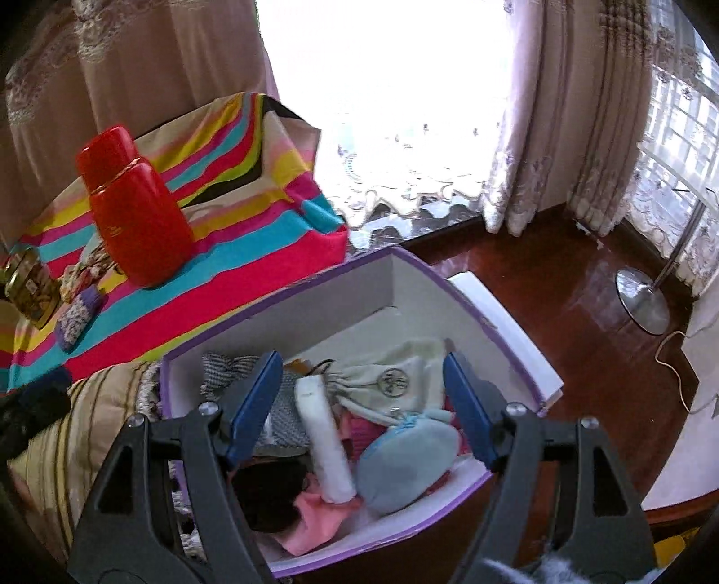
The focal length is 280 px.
Looking at this photo, what's the depth of the white roll near (326,449)? I need it in meters. -> 0.225 m.
Which is farther out, the pale blue pouch near (405,467) or the cream drawstring bag near (396,373)? -> The cream drawstring bag.
Can you measure the purple-rimmed white box near (405,292) to the grey checked cloth near (281,418)? I need it in meters. -> 0.211 m.
How much further from the camera does the point at (193,217) appear to be than the purple-rimmed white box near (405,292)? I need it in meters. -> 0.084 m.
Please report the distance between the lens and the point at (434,292). I need it in meters. -> 0.296 m.
Please estimate how far the cream drawstring bag near (396,373) lies from the pale blue pouch near (405,467). I need it in meters. -> 0.099 m.
